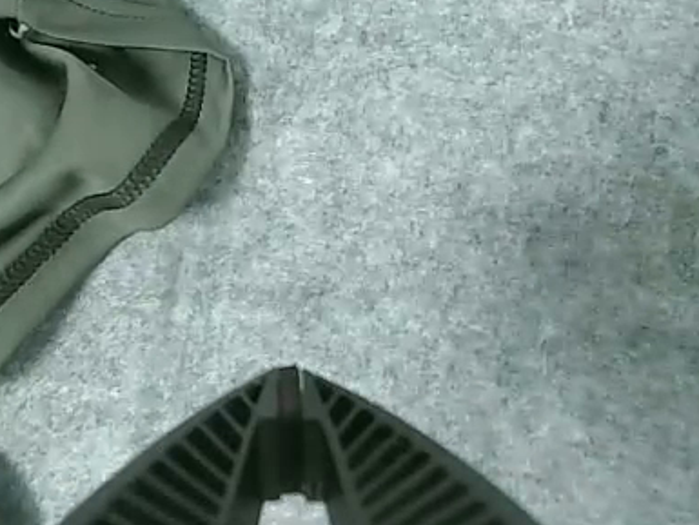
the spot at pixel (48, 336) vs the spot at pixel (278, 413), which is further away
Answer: The spot at pixel (48, 336).
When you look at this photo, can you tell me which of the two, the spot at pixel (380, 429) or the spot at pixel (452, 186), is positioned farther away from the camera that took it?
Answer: The spot at pixel (452, 186).
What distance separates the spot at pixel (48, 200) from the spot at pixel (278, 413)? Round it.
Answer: 13 centimetres.
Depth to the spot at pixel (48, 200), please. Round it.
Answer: 22 centimetres.
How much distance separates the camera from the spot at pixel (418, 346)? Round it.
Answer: 24 centimetres.
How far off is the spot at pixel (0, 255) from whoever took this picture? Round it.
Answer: 23 centimetres.
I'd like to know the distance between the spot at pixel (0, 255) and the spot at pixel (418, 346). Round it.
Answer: 12 centimetres.
